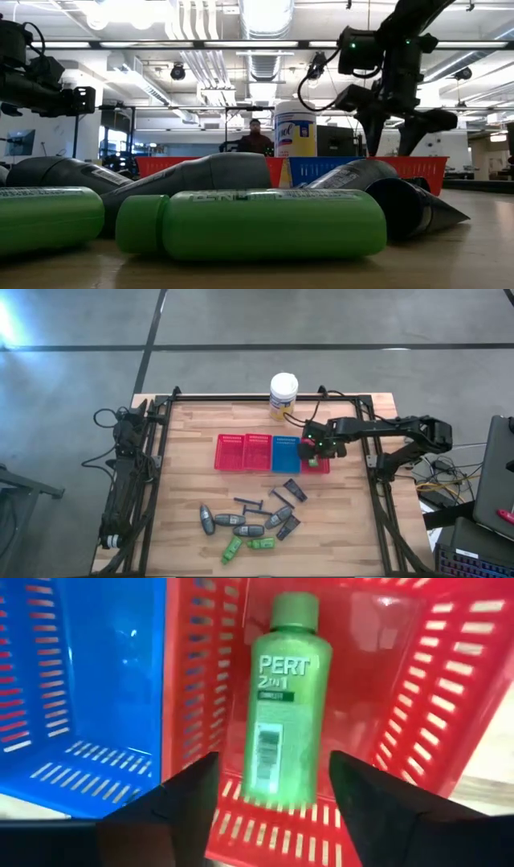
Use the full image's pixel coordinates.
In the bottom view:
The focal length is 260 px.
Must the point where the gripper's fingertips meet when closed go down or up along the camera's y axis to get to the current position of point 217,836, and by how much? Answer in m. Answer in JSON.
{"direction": "down", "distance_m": 0.045}

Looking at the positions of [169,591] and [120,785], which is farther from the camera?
[120,785]

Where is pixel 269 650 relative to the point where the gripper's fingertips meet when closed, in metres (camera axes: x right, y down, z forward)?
(-0.004, -0.050, 0.009)

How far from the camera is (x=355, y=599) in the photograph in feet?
0.416

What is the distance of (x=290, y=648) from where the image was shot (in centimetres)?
11.6

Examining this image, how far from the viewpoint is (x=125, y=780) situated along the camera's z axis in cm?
16.9

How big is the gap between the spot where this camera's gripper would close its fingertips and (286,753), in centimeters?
1.6

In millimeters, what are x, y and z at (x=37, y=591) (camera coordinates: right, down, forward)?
(-122, -72, 144)

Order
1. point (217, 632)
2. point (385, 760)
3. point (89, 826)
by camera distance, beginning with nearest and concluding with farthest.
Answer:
point (89, 826)
point (217, 632)
point (385, 760)

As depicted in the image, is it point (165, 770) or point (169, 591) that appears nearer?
point (169, 591)

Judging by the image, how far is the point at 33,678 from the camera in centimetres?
15.5

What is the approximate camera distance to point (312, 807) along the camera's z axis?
167mm

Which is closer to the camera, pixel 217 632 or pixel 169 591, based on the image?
pixel 169 591

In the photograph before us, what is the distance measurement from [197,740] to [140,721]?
75 mm

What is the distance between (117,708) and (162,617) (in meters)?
0.114

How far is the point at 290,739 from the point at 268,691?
2.5cm

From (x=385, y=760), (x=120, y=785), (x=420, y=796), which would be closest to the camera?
(x=420, y=796)

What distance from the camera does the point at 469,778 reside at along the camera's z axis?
5.77 inches

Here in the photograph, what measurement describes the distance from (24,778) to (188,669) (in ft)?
0.454

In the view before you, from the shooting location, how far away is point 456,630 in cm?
10.1

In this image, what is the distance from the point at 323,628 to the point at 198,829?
11.1cm

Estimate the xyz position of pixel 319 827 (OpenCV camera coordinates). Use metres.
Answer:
(0.038, 0.063, 0.155)

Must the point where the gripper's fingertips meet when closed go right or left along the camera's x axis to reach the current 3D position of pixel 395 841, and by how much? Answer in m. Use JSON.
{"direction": "right", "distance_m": 0.025}

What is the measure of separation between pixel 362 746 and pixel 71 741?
0.649 feet

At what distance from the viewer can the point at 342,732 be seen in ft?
0.500

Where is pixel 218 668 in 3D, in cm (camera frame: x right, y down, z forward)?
(-1.9, -2.6, 12.8)

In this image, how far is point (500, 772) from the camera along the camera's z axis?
141mm
